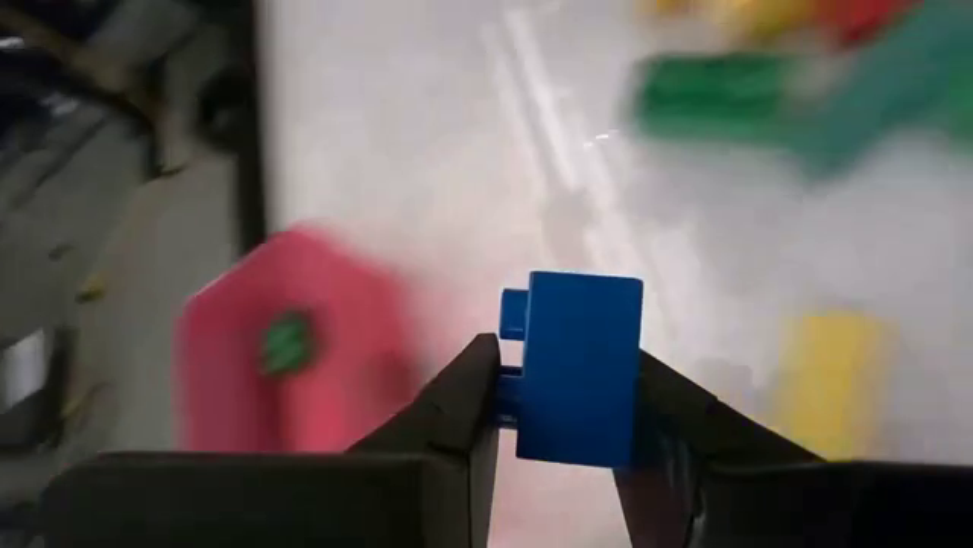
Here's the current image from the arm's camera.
[request] Which way, left or right, would the short blue block at (x=572, y=387) travel in the picture if someone kicked it straight at the yellow block at (x=832, y=375)?
[reply] right
[request] Counting sideways only, which of the short blue block at (x=572, y=387) or the yellow block at (x=832, y=375) sits farther from the right side of the frame?
[reply] the short blue block
[request] Dragging both straight at the camera, does the yellow block at (x=832, y=375) reach it before the short blue block at (x=572, y=387)?
[reply] no
